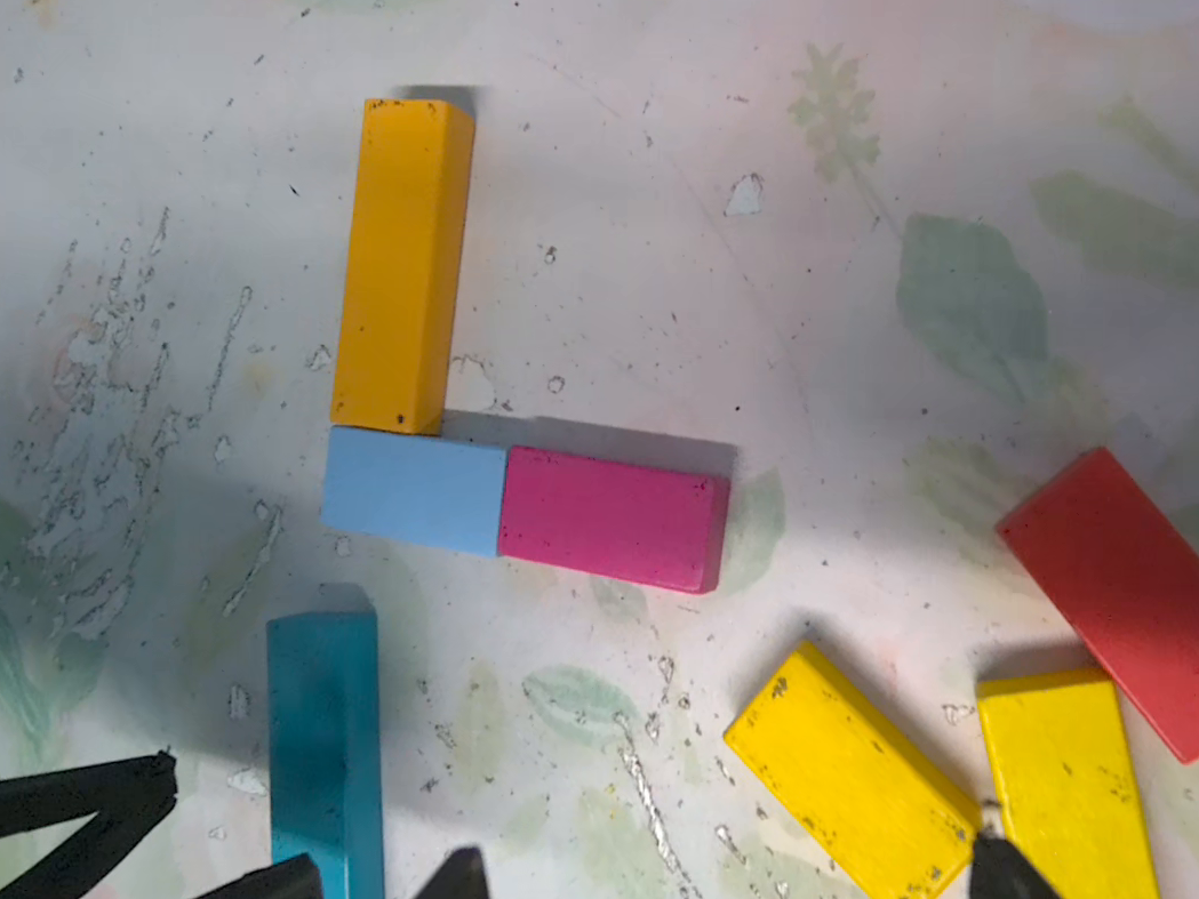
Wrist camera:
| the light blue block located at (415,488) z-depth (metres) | 0.22 |
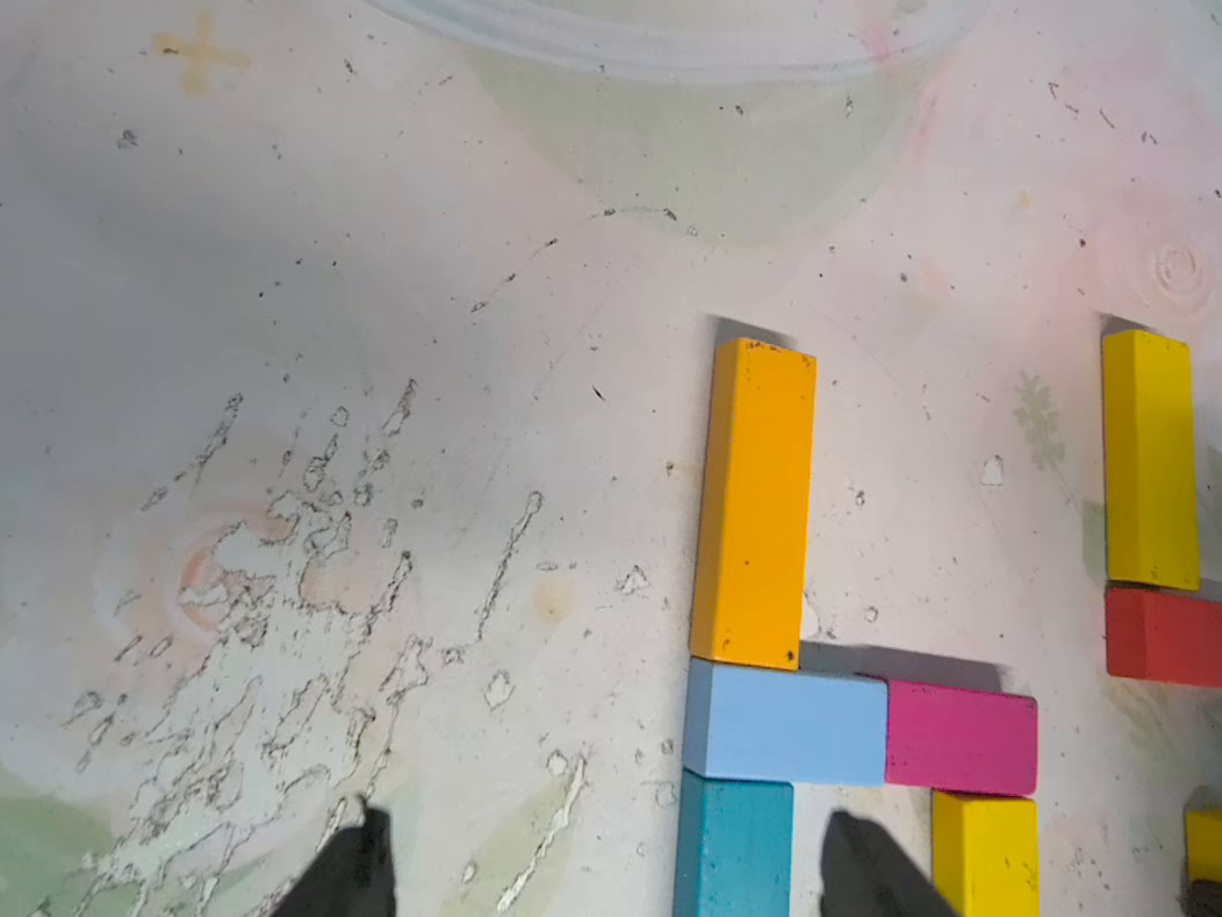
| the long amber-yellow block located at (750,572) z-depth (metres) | 0.23 |
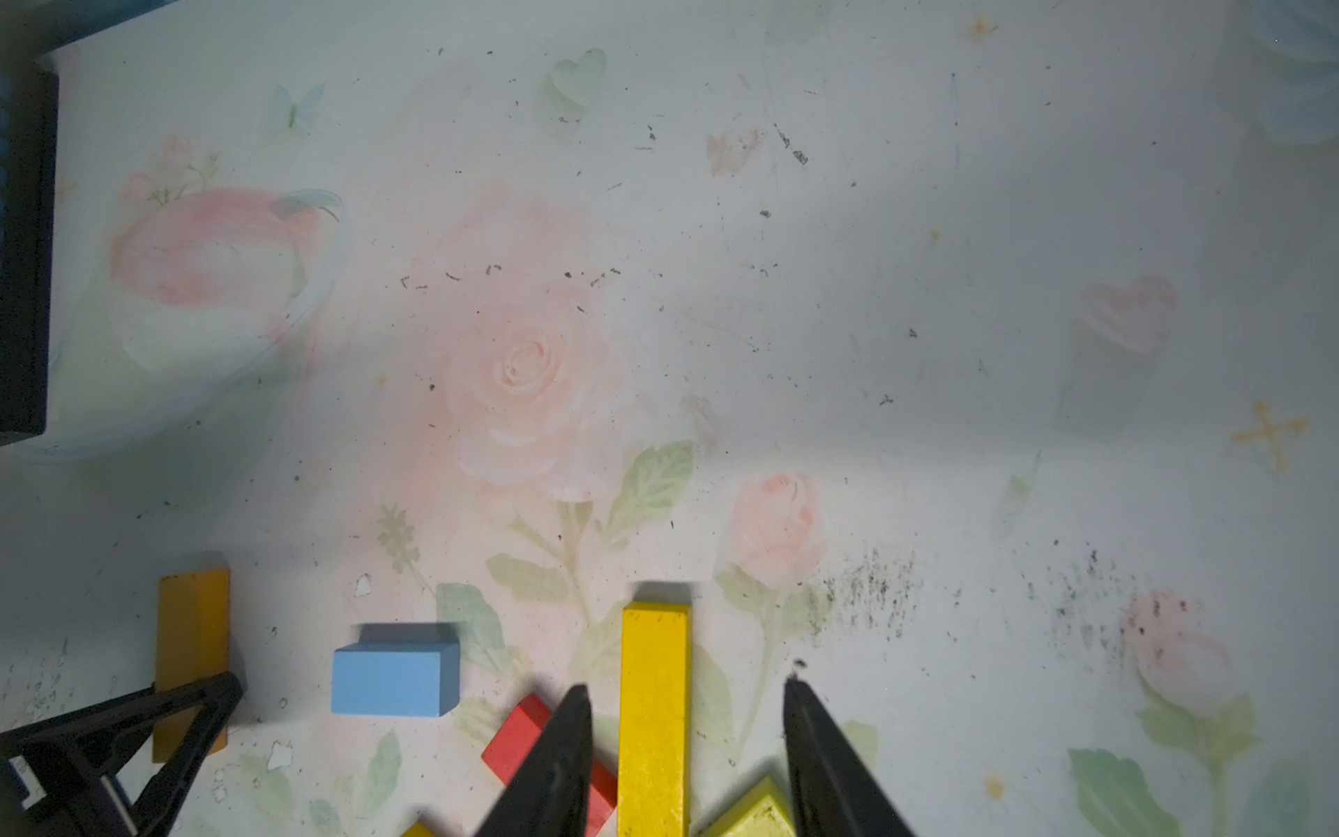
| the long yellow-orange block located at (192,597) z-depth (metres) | 0.26 |
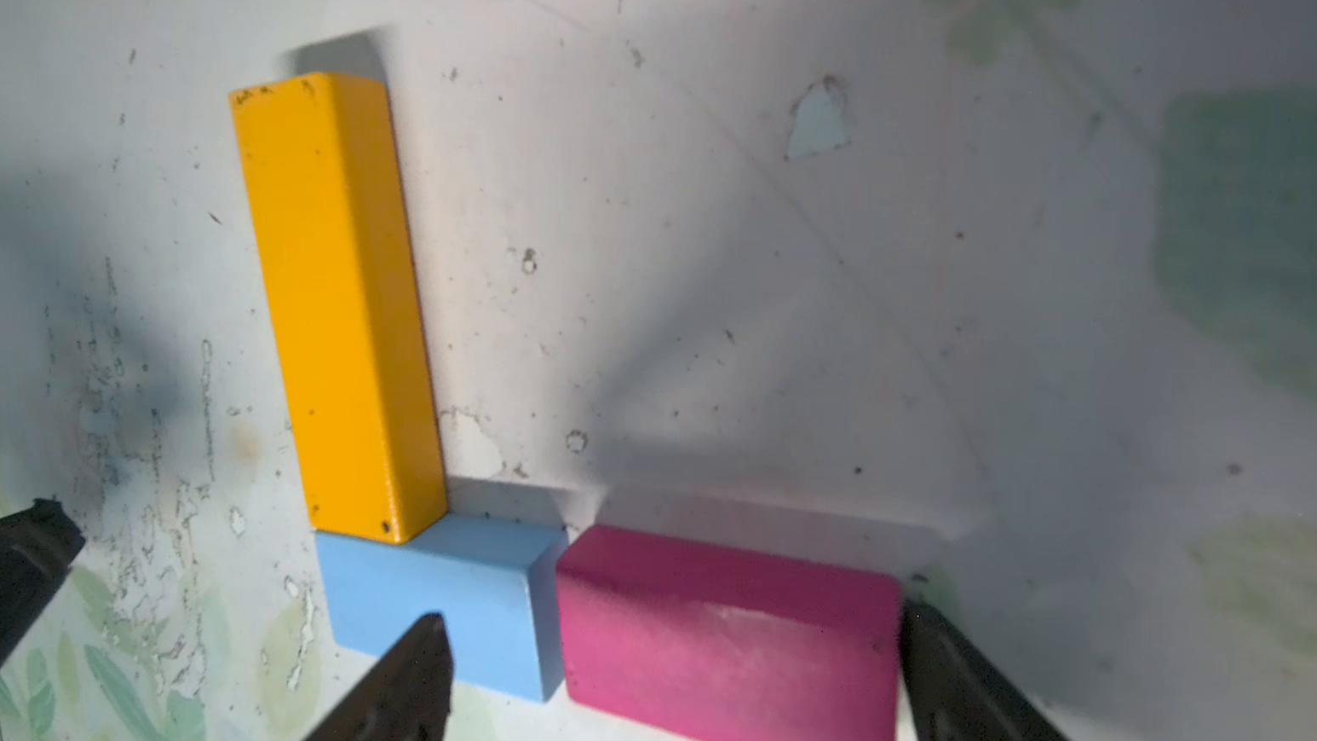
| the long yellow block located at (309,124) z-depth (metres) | 0.11 |
